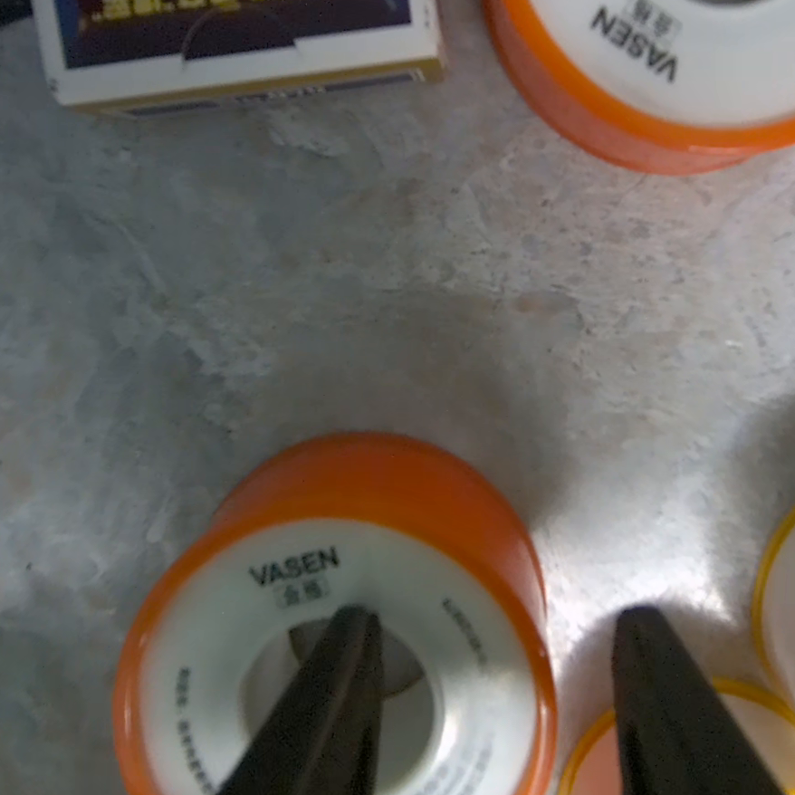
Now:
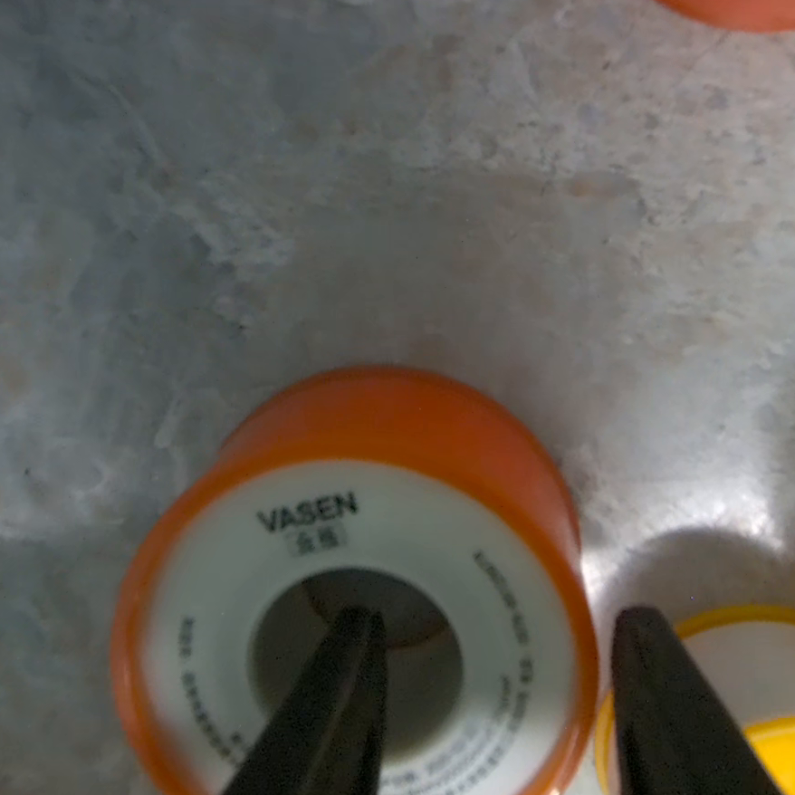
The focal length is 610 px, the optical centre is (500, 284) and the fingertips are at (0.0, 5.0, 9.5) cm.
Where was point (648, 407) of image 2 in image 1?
[593, 495]
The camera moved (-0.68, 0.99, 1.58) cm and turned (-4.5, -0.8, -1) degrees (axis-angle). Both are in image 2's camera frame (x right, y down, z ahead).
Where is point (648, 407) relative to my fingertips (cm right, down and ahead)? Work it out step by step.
Match in image 1: (593, 495)
Lens distortion: small
Corrected for the turn = (593, 495) rotated by (4.5, 0.8, 1) degrees = (596, 445)
Parallax in x = 596 − 648 = -52 px
Pixels from centre = 596 − 500 = 96 px
Depth = (focal length × move right − pixels from centre × move ahead) / parallax = (610 × (-0.68) − 96 × 1.58) / (-52) = (-414.8 − 151.68) / (-52) = -566.48 / (-52) = 10.9 cm
Right of the camera = (x − centre x) × depth / focal length = (648 − 500) × 10.9 / 610 = 2.6 cm
Down from the camera = (y − centre y) × depth / focal length = (407 − 284) × 10.9 / 610 = 2.2 cm
Offset = (right, down, depth) − fingertips = (2.6, 2.2, 10.9) − (0.0, 5.0, 9.5) = (2.6, -2.8, 1.4) cm
Is that point where the fingertips would close? no
